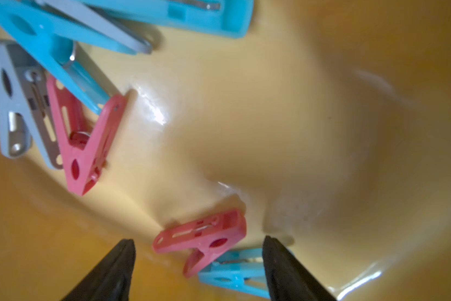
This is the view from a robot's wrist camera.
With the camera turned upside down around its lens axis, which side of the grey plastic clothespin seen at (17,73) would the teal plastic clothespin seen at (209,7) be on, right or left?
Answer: left
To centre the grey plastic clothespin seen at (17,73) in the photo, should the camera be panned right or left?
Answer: left
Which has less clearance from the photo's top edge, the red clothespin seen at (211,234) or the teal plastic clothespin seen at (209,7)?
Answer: the teal plastic clothespin
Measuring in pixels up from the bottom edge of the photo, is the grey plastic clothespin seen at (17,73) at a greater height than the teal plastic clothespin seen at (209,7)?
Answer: no
